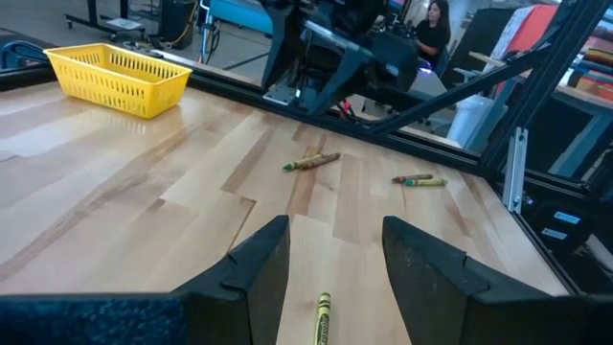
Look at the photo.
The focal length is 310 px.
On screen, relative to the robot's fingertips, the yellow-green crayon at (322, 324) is lower.
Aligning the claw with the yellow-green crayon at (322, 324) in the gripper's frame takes 0.001 m to the left and 0.122 m down.
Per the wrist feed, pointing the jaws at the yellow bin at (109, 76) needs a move up.
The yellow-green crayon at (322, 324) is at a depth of 0.223 m.
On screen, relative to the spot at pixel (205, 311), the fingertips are higher.
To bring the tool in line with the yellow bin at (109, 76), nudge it left.
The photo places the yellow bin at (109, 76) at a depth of 0.395 m.
